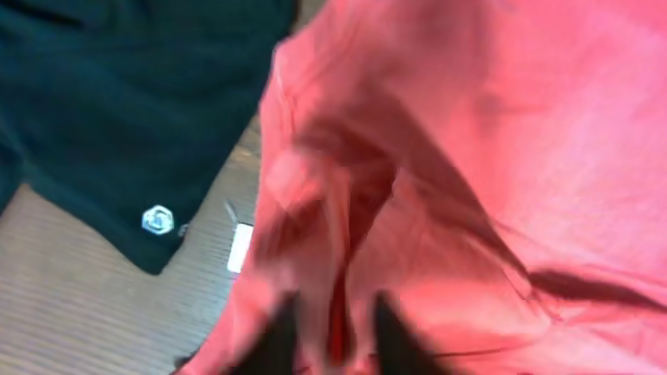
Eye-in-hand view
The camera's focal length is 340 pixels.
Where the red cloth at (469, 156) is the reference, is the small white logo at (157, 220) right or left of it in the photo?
Left
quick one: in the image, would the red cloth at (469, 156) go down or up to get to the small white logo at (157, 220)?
Down
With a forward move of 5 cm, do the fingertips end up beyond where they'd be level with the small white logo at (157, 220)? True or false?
False
